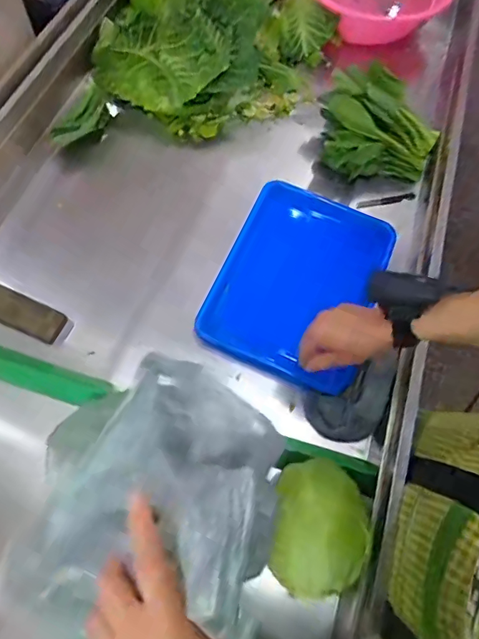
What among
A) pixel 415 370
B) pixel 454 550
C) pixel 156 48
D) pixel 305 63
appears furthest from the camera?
pixel 305 63

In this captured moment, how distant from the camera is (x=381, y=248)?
2.468 feet

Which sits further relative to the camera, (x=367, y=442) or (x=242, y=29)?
(x=242, y=29)

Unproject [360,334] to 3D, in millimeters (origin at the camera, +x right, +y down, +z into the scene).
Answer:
(136, 15, 505)

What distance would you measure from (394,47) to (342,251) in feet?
2.03

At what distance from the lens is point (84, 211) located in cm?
82.1

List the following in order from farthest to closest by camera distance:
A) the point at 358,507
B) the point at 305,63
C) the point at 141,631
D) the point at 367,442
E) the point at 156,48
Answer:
the point at 305,63
the point at 156,48
the point at 367,442
the point at 358,507
the point at 141,631

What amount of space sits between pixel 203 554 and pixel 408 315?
1.040 ft

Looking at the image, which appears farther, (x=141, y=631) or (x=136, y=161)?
(x=136, y=161)

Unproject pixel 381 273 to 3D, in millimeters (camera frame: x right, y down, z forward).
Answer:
(152, -51, 475)

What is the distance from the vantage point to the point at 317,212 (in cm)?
75.4

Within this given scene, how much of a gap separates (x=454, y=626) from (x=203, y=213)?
2.266 ft

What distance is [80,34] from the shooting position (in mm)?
931

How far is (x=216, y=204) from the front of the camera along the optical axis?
0.83 m

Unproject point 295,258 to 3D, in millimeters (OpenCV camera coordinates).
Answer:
(94, -106, 741)

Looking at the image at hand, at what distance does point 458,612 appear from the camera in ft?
1.20

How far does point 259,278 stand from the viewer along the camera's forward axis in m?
0.73

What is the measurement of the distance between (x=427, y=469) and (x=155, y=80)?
79.0cm

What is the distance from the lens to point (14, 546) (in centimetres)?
88.0

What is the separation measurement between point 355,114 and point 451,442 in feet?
1.82

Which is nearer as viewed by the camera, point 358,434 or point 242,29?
point 358,434

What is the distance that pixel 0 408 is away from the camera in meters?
0.96

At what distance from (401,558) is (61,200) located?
30.22 inches
